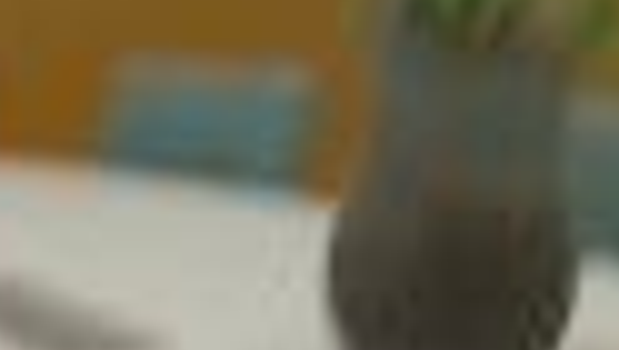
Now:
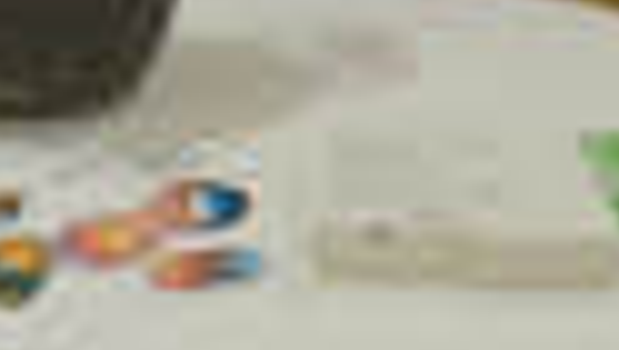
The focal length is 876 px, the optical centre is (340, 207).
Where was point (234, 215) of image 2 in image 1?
out of view
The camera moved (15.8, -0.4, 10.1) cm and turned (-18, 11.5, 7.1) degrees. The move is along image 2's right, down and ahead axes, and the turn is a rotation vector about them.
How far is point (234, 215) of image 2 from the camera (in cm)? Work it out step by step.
Match in image 1: out of view, so can't triangulate
Estimated depth: about 45.7 cm
